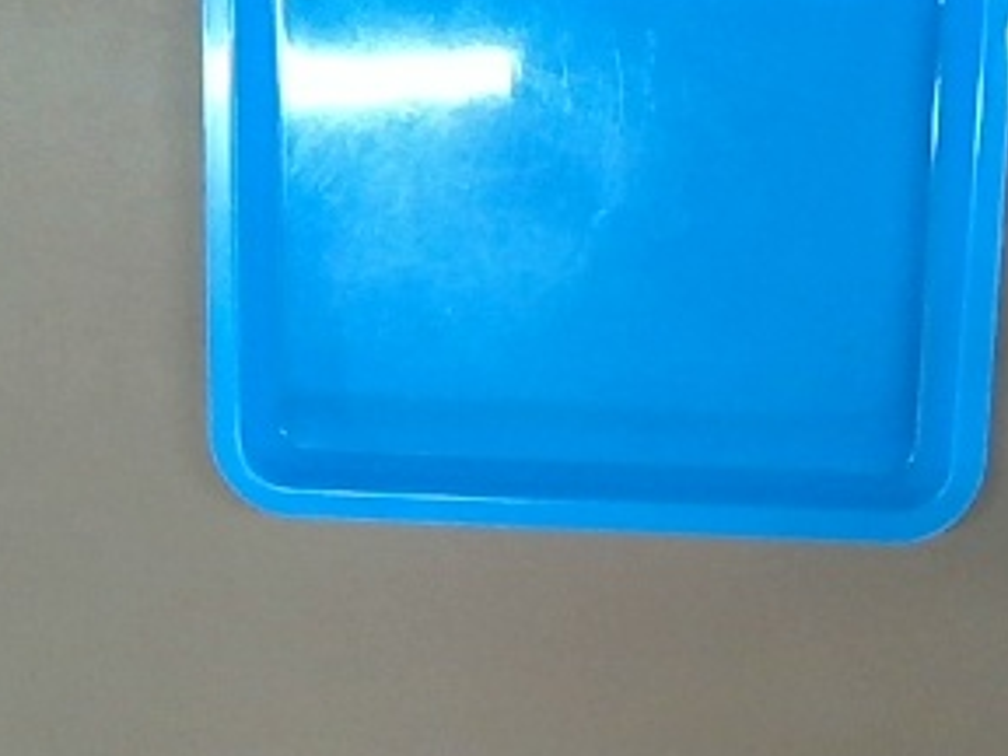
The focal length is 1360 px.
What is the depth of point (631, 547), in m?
0.61
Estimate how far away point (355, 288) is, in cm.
60.0
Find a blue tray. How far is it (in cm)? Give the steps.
Location: (610, 190)
Edge pixels: (209, 192), (999, 224)
Span in the image = √((999 - 209)² + (224 - 192)²) = 791 px
Physical span ≈ 33.0 cm
Distance = focal length × physical span / span in the image = 1360 × 33.0 / 791 = 56.7 cm
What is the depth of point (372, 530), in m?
0.62
